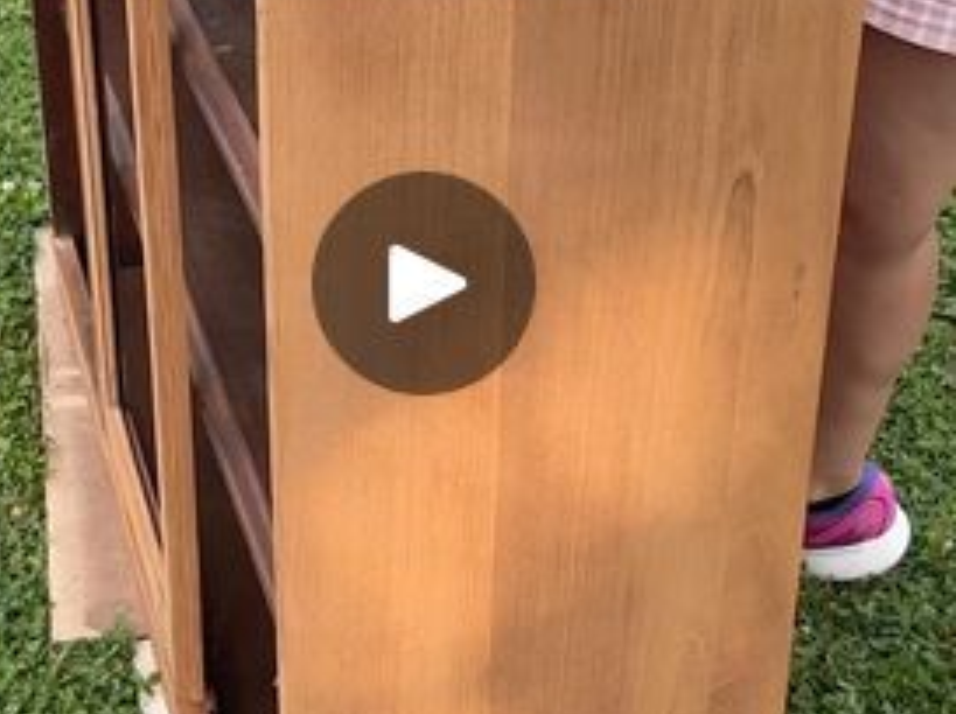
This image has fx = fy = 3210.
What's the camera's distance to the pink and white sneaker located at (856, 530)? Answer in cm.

288 centimetres

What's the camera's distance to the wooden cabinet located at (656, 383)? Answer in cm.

195 centimetres

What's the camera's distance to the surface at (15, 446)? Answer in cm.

308 centimetres

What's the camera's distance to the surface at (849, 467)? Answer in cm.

285 centimetres

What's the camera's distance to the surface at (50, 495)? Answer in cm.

299 centimetres

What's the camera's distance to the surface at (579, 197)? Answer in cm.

188 centimetres

